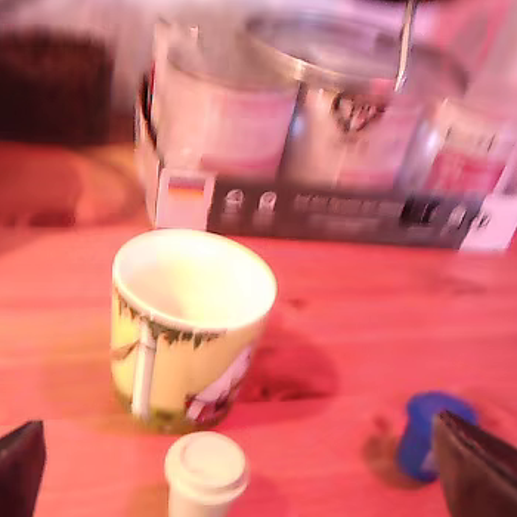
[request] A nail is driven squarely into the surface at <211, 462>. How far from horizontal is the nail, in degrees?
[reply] 90°
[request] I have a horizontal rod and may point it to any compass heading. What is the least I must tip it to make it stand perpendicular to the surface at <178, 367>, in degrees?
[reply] 4°
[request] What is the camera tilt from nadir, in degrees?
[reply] 58°
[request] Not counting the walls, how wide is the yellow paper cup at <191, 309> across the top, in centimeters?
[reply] 7.6 cm
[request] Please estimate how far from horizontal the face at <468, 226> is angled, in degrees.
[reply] 88°
